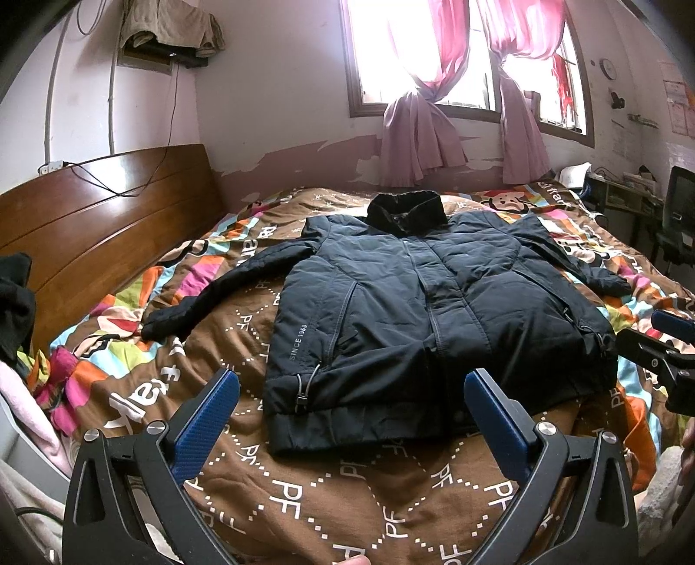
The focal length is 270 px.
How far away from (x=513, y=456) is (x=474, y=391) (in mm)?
37

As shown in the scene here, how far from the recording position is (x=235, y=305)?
417mm

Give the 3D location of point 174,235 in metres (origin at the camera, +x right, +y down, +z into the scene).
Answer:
(-0.770, -0.254, 0.972)

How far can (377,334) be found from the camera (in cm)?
28.6

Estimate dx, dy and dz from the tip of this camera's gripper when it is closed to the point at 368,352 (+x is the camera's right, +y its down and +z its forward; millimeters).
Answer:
(18, 24, 130)

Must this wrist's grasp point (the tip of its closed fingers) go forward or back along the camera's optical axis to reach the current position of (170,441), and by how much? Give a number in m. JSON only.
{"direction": "back", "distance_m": 0.072}

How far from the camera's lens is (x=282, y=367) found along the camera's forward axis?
0.826ft

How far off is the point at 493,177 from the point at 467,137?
279 mm

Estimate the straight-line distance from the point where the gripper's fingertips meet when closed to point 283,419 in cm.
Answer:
12.6

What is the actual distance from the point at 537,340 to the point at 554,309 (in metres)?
0.08

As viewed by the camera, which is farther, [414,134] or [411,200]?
[414,134]

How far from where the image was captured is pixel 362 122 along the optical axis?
1216 mm

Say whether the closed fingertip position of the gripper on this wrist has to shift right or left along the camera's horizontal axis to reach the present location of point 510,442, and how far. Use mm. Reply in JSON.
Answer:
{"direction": "right", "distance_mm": 52}

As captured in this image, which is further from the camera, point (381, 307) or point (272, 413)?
point (381, 307)

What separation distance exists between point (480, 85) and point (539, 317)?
1640 millimetres

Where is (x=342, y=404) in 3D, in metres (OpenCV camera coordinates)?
(-0.006, 0.098, 0.219)

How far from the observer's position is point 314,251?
0.50 meters

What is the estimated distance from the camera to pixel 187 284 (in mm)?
595

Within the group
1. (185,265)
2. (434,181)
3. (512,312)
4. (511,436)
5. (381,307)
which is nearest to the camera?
(511,436)

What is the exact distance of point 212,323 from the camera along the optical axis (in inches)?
15.21

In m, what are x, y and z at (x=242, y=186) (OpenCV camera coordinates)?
(-0.637, -0.631, 1.397)

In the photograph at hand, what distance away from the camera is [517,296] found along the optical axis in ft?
0.94

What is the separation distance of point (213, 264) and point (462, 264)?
62.3cm

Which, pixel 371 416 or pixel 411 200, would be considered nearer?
pixel 371 416

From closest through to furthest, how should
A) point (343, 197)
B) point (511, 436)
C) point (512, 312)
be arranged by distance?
point (511, 436) → point (512, 312) → point (343, 197)

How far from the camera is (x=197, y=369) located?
0.32m

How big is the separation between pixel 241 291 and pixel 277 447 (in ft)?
1.03
